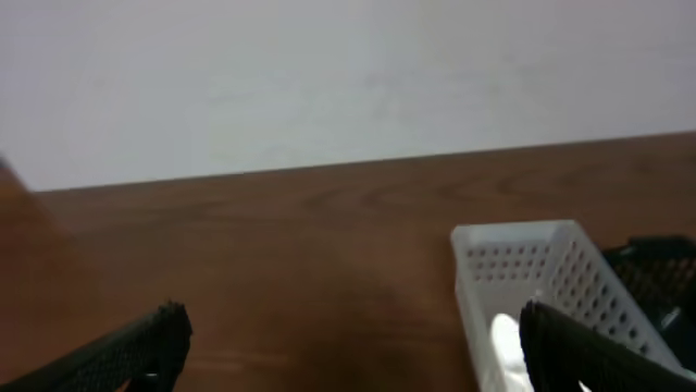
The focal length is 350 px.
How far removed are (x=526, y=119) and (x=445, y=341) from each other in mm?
410

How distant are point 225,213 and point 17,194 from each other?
15.71 inches

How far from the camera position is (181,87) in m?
0.526

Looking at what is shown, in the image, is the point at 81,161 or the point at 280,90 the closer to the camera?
the point at 280,90

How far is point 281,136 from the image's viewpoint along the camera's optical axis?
585mm

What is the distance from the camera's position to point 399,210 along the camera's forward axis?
0.522 metres

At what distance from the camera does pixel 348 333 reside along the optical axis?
378 millimetres

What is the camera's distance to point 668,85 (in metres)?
0.569

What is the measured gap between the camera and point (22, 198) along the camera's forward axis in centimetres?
61.7

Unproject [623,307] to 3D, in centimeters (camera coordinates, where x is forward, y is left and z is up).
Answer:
(28.5, -22.3, -9.1)

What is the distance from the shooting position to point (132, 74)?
0.511 m

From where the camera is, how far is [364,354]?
14.12 inches

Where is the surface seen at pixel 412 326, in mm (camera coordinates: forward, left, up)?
(380, -67, -139)

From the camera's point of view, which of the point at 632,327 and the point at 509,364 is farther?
the point at 509,364

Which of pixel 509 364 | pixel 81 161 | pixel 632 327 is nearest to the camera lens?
pixel 632 327

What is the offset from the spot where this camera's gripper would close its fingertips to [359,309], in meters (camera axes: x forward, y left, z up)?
(0.304, -0.011, -0.094)

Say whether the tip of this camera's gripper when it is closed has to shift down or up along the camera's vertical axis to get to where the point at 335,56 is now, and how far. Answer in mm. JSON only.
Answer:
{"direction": "up", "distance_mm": 236}

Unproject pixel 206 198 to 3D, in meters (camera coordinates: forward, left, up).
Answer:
(0.578, 0.237, -0.004)

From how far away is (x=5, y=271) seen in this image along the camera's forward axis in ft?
1.582

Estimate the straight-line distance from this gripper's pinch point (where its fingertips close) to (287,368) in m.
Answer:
0.299

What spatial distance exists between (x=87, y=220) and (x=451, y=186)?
57.9 centimetres

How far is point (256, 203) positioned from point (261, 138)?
0.110 m

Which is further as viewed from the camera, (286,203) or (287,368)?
(286,203)

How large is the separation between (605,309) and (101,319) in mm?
530

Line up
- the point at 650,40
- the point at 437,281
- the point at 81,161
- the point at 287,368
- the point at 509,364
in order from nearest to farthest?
1. the point at 509,364
2. the point at 287,368
3. the point at 437,281
4. the point at 650,40
5. the point at 81,161

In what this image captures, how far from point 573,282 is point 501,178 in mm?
243

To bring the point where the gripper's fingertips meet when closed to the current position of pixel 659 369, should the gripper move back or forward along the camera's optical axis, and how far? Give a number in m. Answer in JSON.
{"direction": "back", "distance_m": 0.036}
